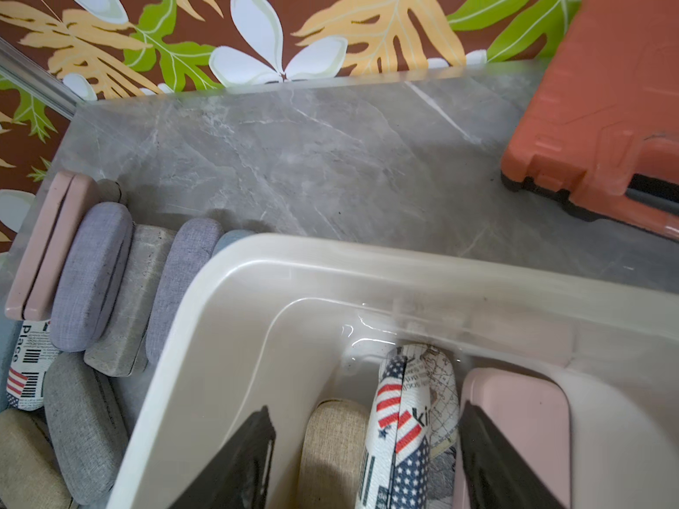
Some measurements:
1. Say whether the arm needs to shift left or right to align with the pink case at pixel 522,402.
Right.
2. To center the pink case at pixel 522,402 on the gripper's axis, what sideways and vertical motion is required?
Right: 10.9cm and down: 7.7cm.
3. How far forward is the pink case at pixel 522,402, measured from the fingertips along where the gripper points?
7.4cm.
